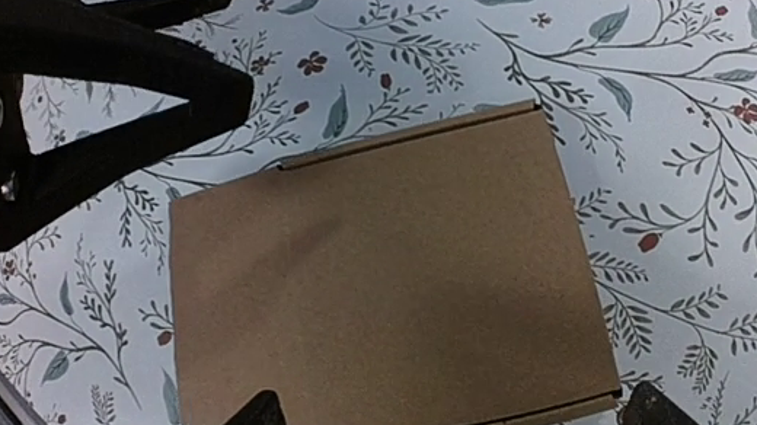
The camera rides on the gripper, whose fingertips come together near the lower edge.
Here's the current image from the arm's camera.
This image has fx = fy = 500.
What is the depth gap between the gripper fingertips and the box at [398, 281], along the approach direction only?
about 2.6 inches
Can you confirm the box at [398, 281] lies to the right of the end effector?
no
